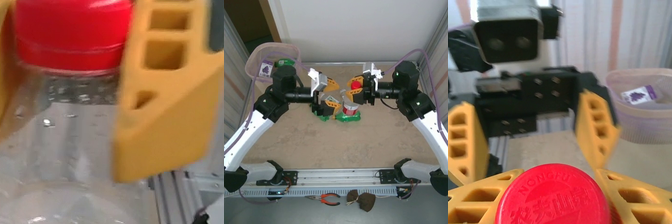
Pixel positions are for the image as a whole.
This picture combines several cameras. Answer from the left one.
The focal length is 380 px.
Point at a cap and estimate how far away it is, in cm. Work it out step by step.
Pixel: (73, 15)
Endpoints: (13, 21), (128, 31)
Size in the image = √((128 − 13)² + (31 − 21)²) = 115 px
Actual size ≈ 3.1 cm
Depth = focal length × actual size / size in the image = 380 × 3.1 / 115 = 10.2 cm
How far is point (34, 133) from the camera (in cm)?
11.1
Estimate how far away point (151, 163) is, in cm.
9.8
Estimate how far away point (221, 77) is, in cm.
9.4
